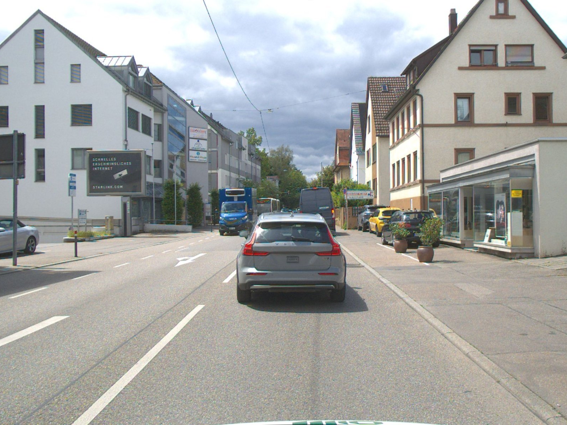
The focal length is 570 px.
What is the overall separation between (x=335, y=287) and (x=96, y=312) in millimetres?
3699

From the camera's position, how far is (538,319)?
302 inches

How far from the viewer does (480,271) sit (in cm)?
1350

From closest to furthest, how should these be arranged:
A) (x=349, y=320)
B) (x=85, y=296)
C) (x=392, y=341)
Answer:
(x=392, y=341) → (x=349, y=320) → (x=85, y=296)

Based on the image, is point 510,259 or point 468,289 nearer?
point 468,289

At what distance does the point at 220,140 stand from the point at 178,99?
24.0m

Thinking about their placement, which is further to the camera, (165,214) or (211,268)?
(165,214)

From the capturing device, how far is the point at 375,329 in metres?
7.53

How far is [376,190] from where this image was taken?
159 ft

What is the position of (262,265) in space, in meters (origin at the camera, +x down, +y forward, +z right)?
(0.78, 8.92, -0.32)

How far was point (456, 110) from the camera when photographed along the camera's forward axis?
101 feet

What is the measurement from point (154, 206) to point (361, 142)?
2433 cm

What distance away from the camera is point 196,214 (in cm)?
5226

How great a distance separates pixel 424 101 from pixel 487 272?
62.3ft

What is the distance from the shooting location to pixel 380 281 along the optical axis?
12.6 metres

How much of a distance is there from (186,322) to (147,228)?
122ft

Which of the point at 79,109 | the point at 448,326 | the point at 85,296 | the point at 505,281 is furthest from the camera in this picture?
the point at 79,109

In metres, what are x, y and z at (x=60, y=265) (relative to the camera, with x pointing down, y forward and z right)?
(1.59, 18.48, -7.06)

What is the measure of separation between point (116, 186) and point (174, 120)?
18.3m

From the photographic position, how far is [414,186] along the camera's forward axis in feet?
106

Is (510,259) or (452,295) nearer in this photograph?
(452,295)

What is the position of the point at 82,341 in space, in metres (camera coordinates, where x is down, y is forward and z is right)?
(1.46, 6.94, -2.40)

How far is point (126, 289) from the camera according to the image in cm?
1164
